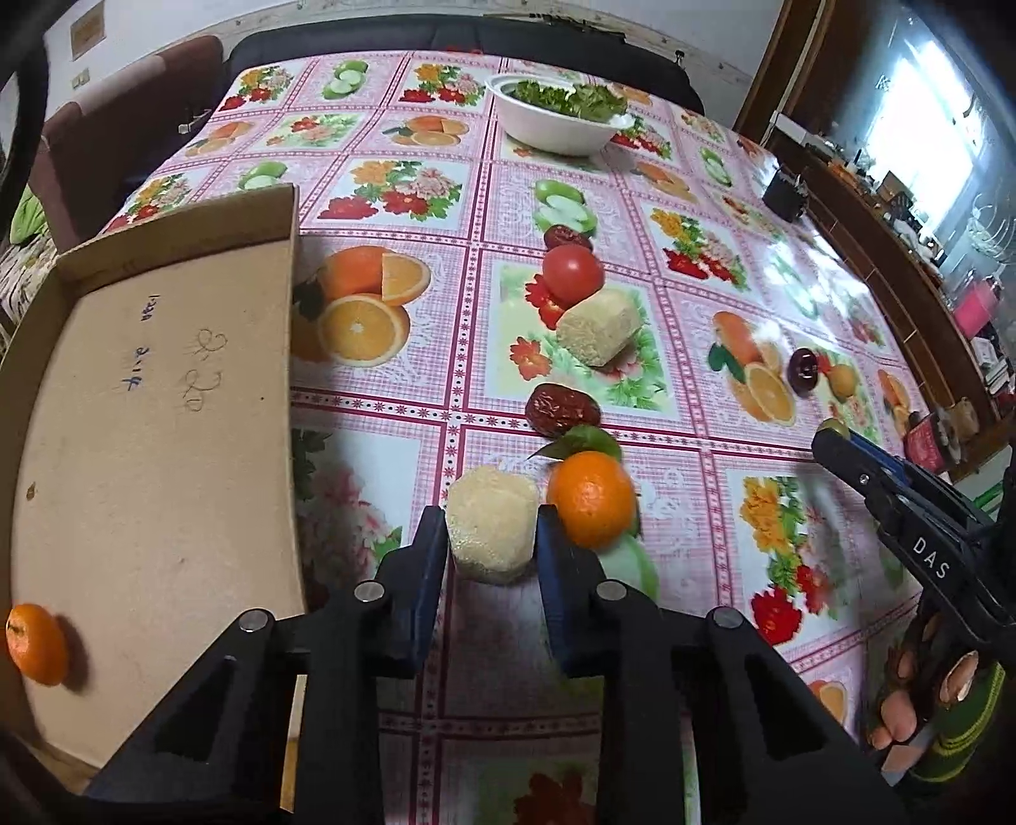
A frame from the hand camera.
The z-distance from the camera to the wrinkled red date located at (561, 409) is 15.2 centimetres.
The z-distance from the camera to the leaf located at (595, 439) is 14.4 centimetres.
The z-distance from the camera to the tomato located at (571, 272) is 18.8 centimetres.
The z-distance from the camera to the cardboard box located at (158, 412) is 13.1 centimetres.
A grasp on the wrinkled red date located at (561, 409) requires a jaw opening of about 2.1 centimetres.
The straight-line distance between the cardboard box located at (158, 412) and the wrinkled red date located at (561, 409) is 18.0 centimetres.
